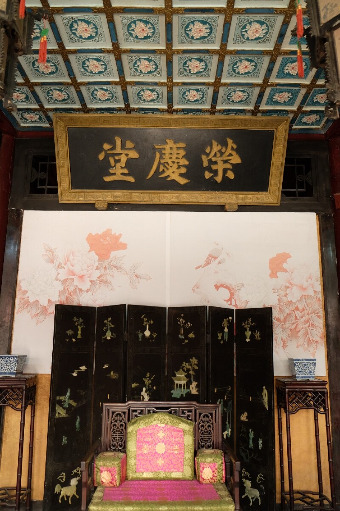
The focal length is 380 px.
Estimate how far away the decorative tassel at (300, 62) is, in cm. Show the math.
Edges: (299, 47), (301, 78)
Actual size ≈ 18.2 cm
Size in pixels = sqrt((301 - 299)^2 + (78 - 47)^2) = 31 px
Depth = focal length * actual size / size in pixels = 380 * 18.2 / 31 = 223.1 cm
